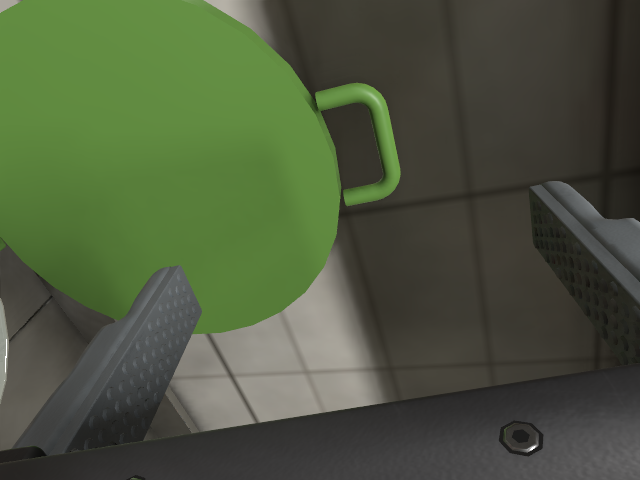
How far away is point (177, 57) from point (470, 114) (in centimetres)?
21.2

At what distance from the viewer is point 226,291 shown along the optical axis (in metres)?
0.325

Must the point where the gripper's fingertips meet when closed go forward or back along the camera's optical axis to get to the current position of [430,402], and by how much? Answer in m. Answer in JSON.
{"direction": "back", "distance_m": 0.090}

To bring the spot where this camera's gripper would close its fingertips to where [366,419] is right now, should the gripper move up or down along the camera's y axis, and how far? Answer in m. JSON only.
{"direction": "down", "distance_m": 0.019}

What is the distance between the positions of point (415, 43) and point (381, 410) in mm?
312

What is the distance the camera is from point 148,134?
264 mm

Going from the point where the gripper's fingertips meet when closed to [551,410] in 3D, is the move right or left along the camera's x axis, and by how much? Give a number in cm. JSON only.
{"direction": "right", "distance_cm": 1.8}

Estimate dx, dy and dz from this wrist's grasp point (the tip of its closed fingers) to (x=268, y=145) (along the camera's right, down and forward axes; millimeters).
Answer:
(-38, -57, 109)

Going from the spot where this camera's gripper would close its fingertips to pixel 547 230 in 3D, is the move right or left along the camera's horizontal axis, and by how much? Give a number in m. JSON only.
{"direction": "right", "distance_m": 0.051}

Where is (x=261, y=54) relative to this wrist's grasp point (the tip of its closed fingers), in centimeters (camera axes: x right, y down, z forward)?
(-3.9, -9.6, 8.2)

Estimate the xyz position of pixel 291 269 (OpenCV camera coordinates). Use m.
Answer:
(-0.019, 0.019, 0.309)

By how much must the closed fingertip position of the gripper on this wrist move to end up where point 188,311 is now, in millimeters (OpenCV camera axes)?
(-53, 19, 2)

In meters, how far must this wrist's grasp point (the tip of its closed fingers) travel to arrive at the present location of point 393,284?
0.308

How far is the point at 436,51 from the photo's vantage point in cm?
32.7

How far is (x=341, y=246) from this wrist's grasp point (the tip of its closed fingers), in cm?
28.5

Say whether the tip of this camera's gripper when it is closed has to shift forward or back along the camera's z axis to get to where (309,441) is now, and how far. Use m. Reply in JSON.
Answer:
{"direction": "back", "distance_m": 0.090}

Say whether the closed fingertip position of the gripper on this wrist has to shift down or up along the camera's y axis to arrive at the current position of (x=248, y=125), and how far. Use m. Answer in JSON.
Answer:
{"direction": "up", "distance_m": 0.066}

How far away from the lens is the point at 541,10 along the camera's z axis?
30.2 cm

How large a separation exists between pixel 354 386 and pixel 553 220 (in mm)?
463

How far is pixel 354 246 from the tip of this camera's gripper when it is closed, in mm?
283
